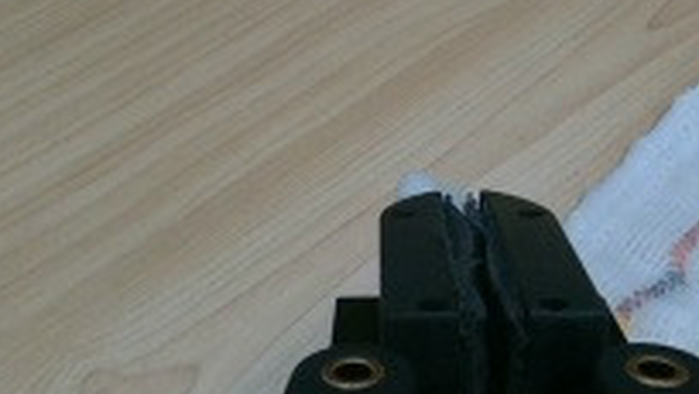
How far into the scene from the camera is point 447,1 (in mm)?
255

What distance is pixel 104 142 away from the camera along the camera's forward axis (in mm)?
232

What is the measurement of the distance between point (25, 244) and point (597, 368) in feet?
0.580

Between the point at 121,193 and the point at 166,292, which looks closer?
the point at 166,292

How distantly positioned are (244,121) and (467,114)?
0.067 metres

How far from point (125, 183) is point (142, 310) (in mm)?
44

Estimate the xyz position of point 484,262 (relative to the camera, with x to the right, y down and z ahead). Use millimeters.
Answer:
(19, 9, 105)

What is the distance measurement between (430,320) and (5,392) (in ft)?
0.463

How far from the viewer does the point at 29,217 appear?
217 millimetres

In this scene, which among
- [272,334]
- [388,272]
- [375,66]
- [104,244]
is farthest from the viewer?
[375,66]

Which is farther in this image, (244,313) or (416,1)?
(416,1)

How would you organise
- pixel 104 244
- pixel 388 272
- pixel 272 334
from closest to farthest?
pixel 388 272 < pixel 272 334 < pixel 104 244

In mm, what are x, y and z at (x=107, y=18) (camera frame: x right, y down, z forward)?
(-81, -59, 267)

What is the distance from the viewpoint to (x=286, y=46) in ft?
0.818

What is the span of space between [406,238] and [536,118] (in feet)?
0.418

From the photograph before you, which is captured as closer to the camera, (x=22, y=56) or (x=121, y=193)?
(x=121, y=193)

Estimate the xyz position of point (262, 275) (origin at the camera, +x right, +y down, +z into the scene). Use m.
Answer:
(-0.022, 0.021, 0.196)

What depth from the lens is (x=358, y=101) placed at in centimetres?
23.1

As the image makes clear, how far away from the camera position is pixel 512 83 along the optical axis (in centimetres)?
22.8

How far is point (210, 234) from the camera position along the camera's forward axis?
20.6 cm

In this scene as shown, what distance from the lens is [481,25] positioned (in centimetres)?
24.6

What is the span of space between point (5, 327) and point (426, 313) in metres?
0.149

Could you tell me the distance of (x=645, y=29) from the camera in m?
0.237
